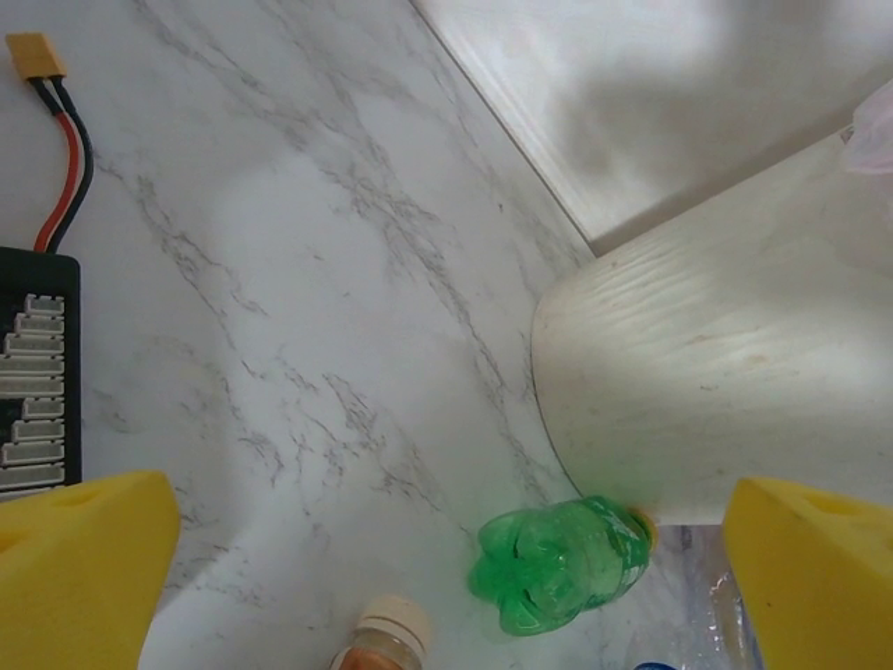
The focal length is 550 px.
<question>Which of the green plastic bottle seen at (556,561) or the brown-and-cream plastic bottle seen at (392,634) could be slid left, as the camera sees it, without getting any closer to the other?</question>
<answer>the brown-and-cream plastic bottle</answer>
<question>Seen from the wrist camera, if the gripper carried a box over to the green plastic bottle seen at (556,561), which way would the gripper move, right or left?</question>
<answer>right</answer>
